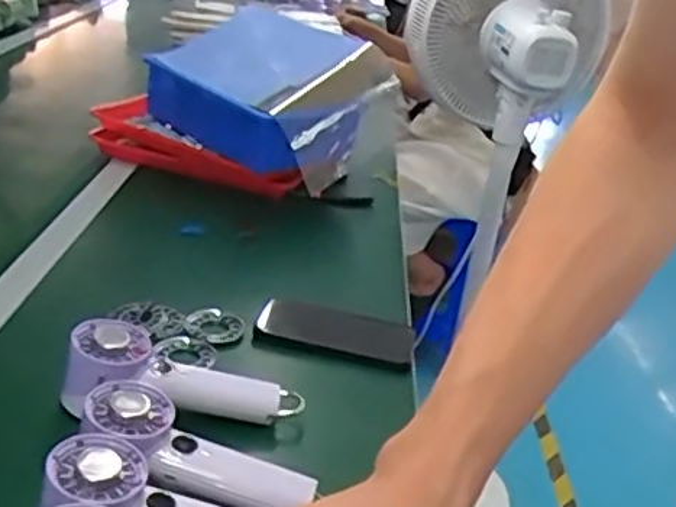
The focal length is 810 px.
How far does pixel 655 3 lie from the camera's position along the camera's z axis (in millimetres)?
384

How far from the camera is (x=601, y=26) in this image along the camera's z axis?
4.785ft

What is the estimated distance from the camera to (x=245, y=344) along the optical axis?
2.627 ft

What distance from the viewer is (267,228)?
3.475 feet

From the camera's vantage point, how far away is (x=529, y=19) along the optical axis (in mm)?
1287

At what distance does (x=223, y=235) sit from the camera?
3.322 ft

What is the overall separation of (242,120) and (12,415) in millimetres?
600

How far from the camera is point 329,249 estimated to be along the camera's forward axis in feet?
3.77

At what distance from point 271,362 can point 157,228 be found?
0.31 m

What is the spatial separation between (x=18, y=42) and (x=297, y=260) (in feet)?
4.02

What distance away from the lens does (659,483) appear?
1.86 meters

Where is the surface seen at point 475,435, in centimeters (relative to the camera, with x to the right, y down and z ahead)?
(6.1, 8.1, 36.2)

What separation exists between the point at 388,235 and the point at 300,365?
0.50m

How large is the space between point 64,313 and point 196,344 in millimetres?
158

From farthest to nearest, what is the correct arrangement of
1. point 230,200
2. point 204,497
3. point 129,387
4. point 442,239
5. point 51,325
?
point 442,239, point 230,200, point 51,325, point 129,387, point 204,497

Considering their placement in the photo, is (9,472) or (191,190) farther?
(191,190)

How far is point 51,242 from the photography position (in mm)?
951

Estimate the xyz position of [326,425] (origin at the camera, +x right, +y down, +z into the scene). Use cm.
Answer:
(-1.0, 15.4, 72.6)

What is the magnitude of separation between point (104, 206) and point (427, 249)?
120.0 cm

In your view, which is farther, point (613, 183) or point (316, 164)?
point (316, 164)

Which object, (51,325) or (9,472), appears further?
(51,325)

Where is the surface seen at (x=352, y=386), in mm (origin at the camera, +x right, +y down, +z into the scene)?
(14, 125, 763)

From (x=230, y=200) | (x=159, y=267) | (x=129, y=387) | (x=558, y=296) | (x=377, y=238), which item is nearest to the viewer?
(x=558, y=296)
